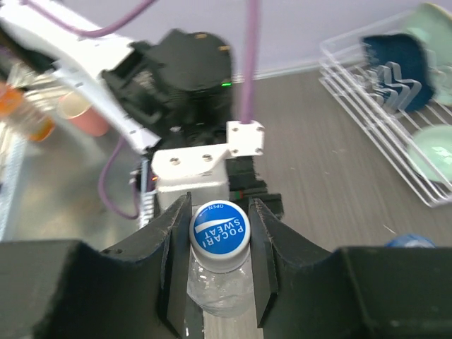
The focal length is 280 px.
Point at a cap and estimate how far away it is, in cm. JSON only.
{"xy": [220, 229], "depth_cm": 12.3}
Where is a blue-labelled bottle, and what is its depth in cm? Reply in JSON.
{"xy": [408, 240], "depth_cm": 34.9}
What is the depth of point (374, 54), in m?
0.615
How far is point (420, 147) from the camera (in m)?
0.519
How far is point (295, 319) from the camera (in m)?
0.064
